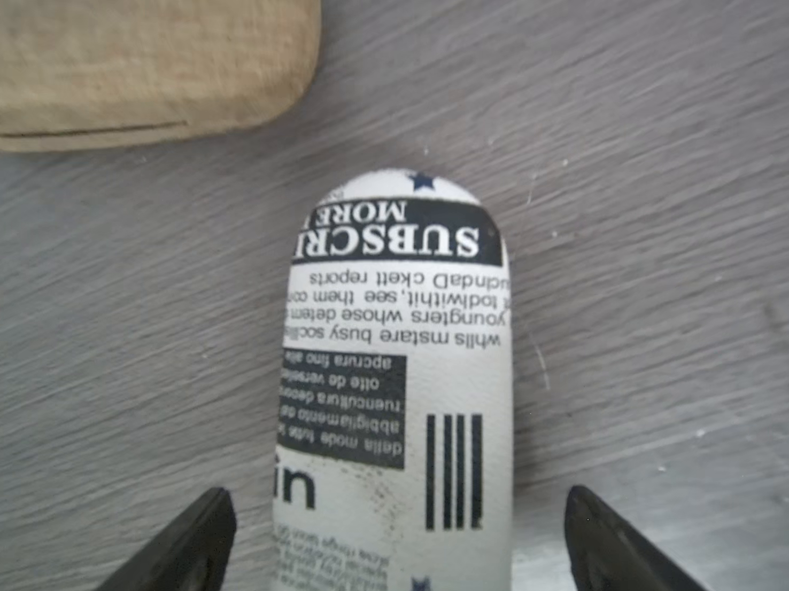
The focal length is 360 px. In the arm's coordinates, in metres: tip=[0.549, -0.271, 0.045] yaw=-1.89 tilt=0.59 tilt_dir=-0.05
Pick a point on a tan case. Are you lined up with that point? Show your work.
Tan case: at (7, 73)
Spot straight below the gripper: (399, 484)
Gap right in the picture ≈ -0.105 m
Gap up in the picture ≈ 0.112 m
Picture right, in the arm's axes = (cos(yaw), sin(yaw)) = (cos(-1.89), sin(-1.89)) = (-0.314, -0.949)
Picture up, in the arm's axes = (-sin(yaw), cos(yaw)) = (0.949, -0.314)
Move = gap right × picture right + gap up × picture up = -0.105 × (-0.314, -0.949) + 0.112 × (0.949, -0.314) = (0.139, 0.064) m
New position = tip + move = (0.549, -0.271) + (0.139, 0.064) = (0.688, -0.207) m
Distance to move = √(0.139² + 0.064²) = 0.153 m
Lined up (within 0.02 m)? 0.153 ≥ 0.02, so no
